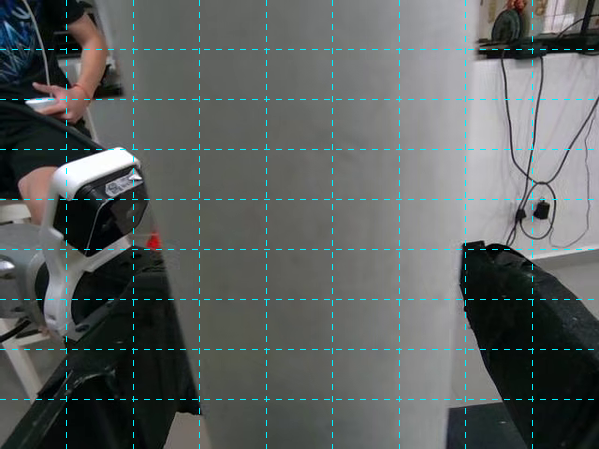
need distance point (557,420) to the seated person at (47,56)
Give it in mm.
1184
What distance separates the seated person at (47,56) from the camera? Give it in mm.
938
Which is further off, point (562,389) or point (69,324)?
point (69,324)
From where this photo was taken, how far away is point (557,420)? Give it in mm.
64
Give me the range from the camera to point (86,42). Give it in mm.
976
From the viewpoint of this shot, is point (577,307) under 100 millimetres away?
yes
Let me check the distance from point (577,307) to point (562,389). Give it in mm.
15
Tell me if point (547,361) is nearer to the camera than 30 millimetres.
no
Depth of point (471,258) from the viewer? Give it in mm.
90
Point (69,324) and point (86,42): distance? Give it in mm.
1015
